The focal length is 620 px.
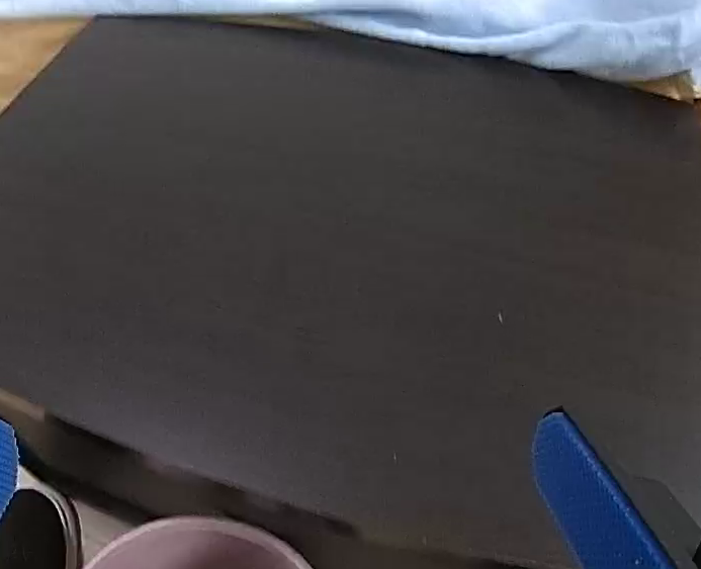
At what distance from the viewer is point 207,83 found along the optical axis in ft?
1.577

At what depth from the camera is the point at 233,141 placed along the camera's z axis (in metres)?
0.435

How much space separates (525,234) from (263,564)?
347 mm

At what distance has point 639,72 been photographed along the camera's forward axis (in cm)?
45.1

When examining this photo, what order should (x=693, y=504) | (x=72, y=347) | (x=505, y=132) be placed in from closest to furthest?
(x=693, y=504) < (x=72, y=347) < (x=505, y=132)

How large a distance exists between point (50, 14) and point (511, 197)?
525mm

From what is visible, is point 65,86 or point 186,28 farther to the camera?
point 186,28

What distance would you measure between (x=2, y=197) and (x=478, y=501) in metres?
0.382

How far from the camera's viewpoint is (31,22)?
597 mm

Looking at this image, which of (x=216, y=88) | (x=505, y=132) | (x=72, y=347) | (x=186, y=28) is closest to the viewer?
(x=72, y=347)

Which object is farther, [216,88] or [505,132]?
[216,88]

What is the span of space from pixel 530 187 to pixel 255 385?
0.223 meters

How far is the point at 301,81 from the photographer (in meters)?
0.477

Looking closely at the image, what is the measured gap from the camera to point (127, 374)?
1.065 ft

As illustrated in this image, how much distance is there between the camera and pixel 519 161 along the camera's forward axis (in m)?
0.420

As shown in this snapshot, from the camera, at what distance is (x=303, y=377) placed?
0.324 m

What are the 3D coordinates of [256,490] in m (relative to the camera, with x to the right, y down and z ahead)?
(-0.043, 0.100, 0.287)

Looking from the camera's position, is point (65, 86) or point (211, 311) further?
point (65, 86)

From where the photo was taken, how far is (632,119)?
1.473 feet

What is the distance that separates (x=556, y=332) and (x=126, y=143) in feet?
1.084

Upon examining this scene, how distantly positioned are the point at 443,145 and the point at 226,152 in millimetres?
155

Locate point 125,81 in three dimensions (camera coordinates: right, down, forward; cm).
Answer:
(-19.0, -17.4, 48.8)

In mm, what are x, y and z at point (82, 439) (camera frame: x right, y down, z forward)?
(-149, 90, 323)
